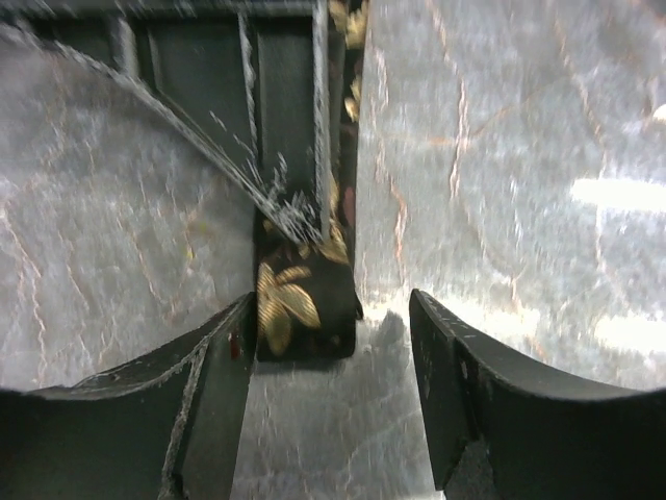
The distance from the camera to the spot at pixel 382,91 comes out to 20 centimetres.
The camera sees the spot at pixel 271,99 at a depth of 13 centimetres.
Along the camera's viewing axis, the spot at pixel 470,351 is 9 centimetres out.
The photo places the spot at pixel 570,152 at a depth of 20 centimetres.
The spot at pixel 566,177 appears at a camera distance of 19 centimetres.
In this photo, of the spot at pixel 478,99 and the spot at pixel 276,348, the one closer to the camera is the spot at pixel 276,348.
